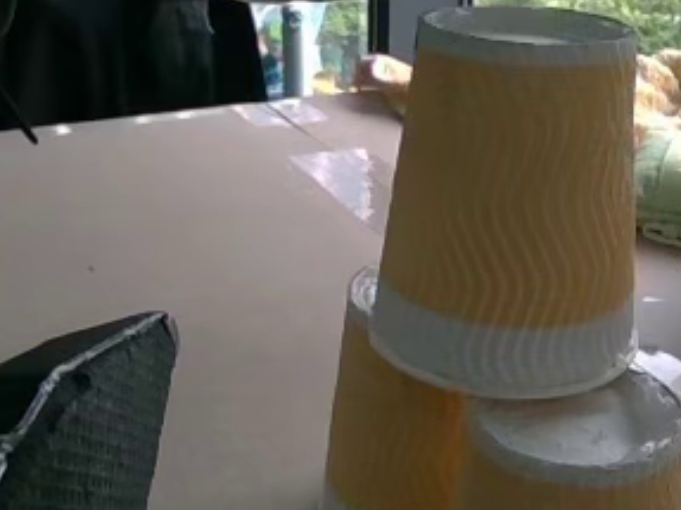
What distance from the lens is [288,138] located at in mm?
703

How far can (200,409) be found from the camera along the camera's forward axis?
0.38 metres

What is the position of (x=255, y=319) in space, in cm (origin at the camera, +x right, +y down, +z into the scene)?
(-3.8, 3.0, 44.2)

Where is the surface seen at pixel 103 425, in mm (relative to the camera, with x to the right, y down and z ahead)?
(-20, 15, 84)

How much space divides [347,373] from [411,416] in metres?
0.03

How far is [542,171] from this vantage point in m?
0.21

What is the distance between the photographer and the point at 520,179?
208 millimetres

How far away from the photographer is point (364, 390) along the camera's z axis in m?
0.28

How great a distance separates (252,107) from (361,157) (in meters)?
0.16

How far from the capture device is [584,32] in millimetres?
209

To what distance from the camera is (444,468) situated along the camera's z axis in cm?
27.1

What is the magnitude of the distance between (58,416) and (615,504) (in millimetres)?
159

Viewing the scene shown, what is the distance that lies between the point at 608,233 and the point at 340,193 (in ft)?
1.26

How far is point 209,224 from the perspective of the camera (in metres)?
0.55

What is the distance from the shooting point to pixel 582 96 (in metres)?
0.20

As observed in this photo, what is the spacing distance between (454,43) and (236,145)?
1.629 ft

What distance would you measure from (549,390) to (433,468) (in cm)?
6.1

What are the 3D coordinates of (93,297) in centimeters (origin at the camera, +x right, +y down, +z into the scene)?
(-11.7, 2.1, 46.5)
